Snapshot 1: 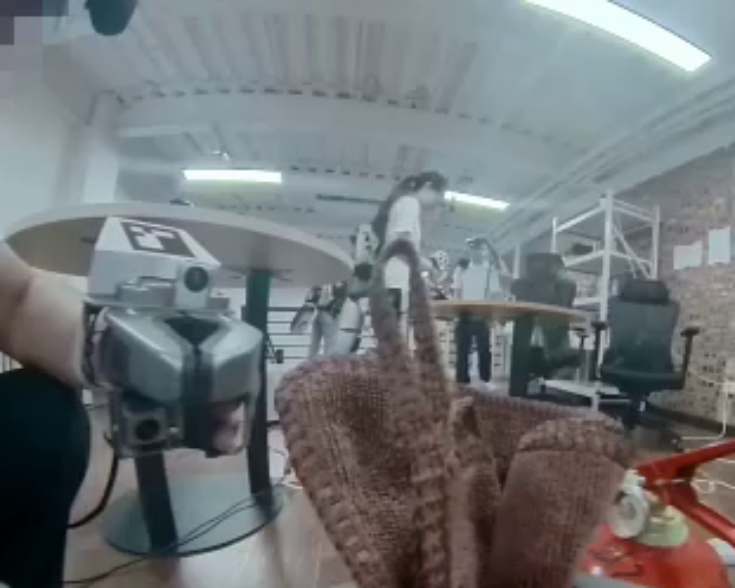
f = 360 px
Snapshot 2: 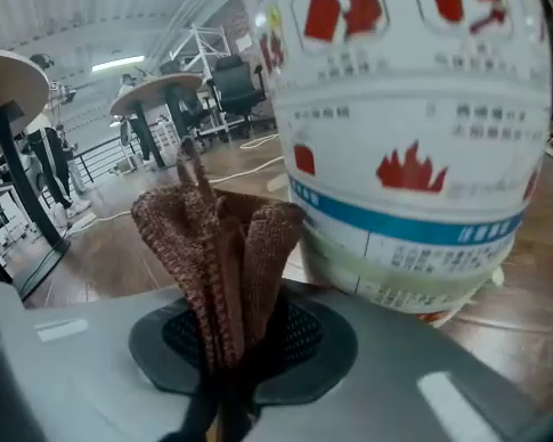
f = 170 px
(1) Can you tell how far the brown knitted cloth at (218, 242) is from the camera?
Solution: 72 mm.
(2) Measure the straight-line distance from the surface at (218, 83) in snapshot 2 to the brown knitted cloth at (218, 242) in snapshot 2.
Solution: 2351 mm.
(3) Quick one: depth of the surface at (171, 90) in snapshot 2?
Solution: 1091 mm.
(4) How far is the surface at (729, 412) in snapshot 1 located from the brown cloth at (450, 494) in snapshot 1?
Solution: 2831 mm.
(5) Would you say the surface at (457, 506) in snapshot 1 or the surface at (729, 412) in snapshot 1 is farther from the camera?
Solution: The surface at (729, 412) in snapshot 1.
